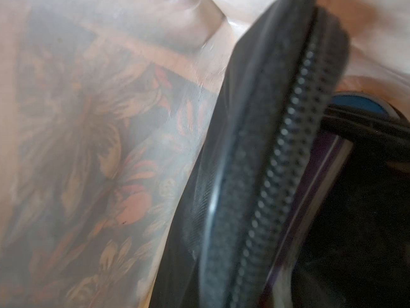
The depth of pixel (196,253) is 5.5cm.
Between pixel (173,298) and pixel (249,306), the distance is 2.2cm.
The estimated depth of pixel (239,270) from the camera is 5.0cm.
